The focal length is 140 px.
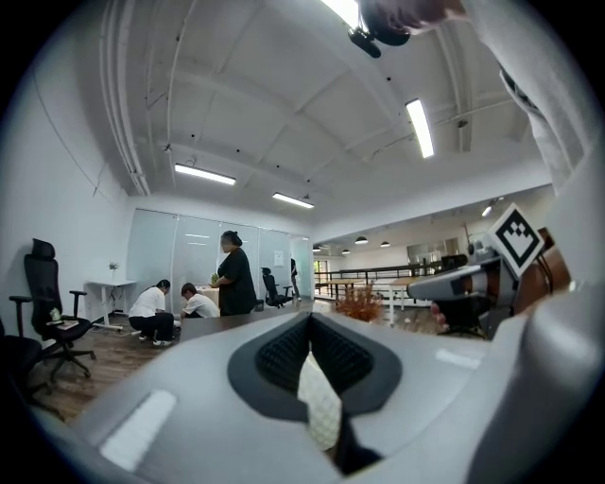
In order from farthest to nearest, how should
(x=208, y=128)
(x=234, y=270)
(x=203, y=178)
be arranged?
(x=203, y=178)
(x=208, y=128)
(x=234, y=270)

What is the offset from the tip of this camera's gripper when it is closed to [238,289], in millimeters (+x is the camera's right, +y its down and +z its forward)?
(-708, 451, 1258)

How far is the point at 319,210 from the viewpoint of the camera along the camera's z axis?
5.34 metres

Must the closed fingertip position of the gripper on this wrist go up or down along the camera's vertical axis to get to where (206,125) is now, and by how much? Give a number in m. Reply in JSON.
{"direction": "up", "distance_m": 2.261}

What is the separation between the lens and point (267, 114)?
1.99m

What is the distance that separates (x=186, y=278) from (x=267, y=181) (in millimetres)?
3213

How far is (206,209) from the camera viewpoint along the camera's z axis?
3134 millimetres

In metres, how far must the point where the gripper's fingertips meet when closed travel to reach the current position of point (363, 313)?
0.50

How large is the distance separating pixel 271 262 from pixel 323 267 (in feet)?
7.20

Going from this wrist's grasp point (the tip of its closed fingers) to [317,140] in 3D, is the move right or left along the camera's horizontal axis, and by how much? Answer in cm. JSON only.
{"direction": "right", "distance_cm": 22.2}

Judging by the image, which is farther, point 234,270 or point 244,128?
point 244,128

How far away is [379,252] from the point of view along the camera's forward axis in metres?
5.26

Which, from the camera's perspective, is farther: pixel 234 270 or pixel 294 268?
pixel 294 268

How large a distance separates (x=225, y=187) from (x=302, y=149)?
233.5 centimetres

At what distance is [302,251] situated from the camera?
5.04 m

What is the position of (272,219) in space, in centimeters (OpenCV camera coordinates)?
(-103.7, -68.6, 438.4)

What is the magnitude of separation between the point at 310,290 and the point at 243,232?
9.535 ft

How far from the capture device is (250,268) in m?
3.57

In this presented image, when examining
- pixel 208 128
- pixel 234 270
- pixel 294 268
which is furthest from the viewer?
pixel 294 268

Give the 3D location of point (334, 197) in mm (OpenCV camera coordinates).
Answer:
(994, -1559, 4811)

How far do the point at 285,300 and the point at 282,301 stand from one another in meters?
0.10

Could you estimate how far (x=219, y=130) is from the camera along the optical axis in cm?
212.6

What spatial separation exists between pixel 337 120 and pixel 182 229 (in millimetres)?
4002

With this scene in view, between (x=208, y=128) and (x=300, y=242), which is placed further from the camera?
(x=300, y=242)

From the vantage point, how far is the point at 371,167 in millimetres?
3439

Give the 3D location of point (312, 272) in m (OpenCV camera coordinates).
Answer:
(0.235, 1.096, 4.917)

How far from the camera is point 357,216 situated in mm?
4124
